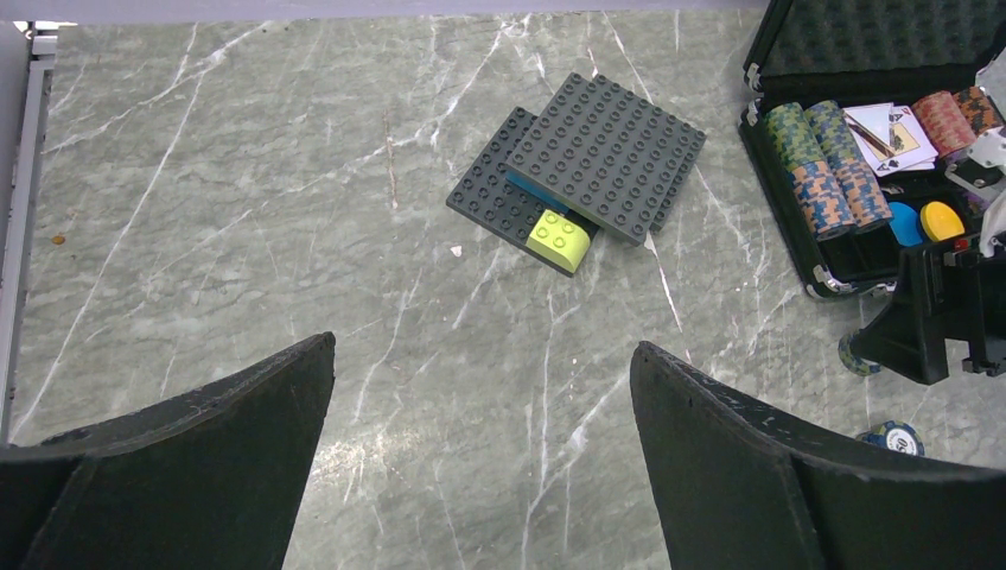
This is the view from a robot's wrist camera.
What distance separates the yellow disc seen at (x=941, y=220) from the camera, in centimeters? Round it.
50
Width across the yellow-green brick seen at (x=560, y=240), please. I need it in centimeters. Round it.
5
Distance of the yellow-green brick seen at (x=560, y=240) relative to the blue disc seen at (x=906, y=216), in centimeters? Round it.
37
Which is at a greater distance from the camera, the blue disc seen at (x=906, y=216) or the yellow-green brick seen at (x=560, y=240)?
blue disc
